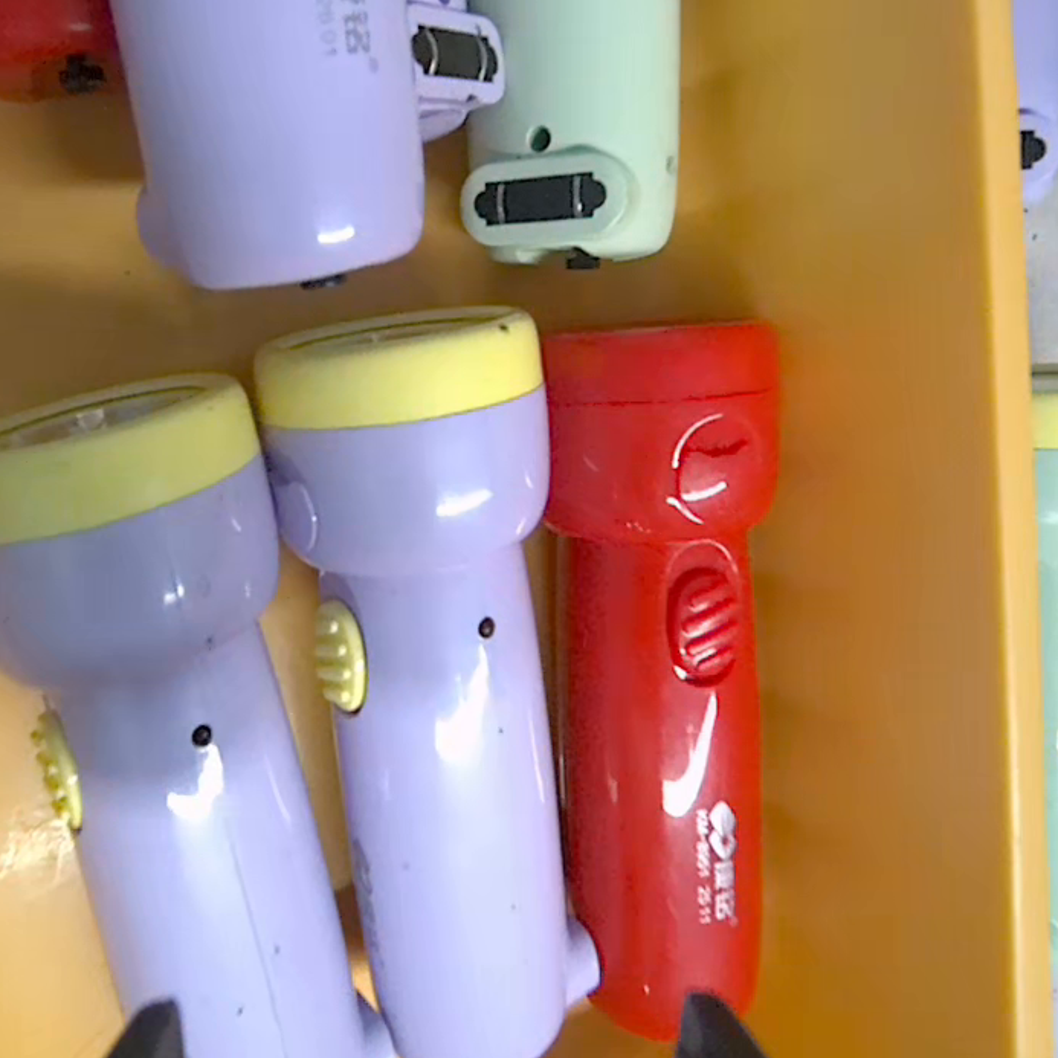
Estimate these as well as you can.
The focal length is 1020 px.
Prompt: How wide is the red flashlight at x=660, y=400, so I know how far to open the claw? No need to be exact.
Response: 0.03 m

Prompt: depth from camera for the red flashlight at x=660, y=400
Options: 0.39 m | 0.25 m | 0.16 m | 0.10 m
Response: 0.16 m

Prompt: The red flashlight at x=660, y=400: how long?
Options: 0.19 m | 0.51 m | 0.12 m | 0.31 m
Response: 0.12 m

